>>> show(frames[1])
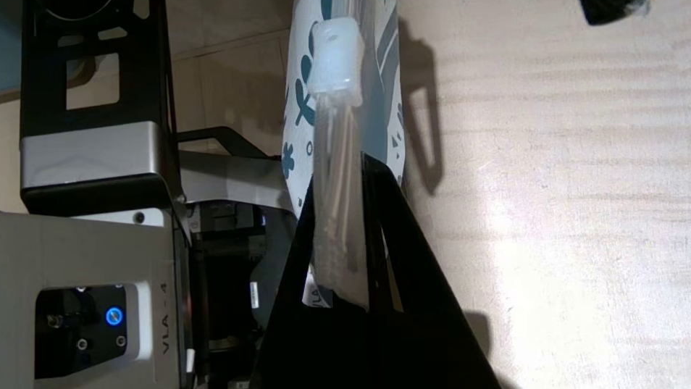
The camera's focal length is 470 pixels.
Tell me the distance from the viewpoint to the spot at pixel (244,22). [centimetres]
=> Around 112.2 cm.
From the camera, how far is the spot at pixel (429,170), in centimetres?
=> Around 24.7 cm.
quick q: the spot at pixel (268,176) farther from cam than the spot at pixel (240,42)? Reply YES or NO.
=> NO.
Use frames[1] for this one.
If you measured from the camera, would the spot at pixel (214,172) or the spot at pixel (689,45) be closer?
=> The spot at pixel (689,45).
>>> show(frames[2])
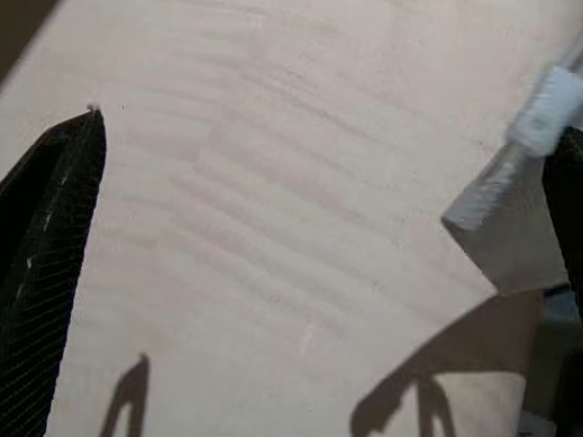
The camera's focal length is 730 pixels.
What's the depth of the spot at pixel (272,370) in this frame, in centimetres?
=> Around 22.9 cm.
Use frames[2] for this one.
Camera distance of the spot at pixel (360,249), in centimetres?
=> Around 24.9 cm.
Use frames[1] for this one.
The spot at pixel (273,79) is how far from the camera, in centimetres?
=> Around 108.4 cm.
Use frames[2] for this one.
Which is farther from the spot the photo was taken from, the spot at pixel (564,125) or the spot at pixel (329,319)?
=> The spot at pixel (329,319).
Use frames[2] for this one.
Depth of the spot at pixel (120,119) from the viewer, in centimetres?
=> Around 26.5 cm.
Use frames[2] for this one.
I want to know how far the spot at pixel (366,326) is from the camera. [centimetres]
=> Around 23.8 cm.
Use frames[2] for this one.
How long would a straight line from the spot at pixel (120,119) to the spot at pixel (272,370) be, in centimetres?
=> Around 10.7 cm.
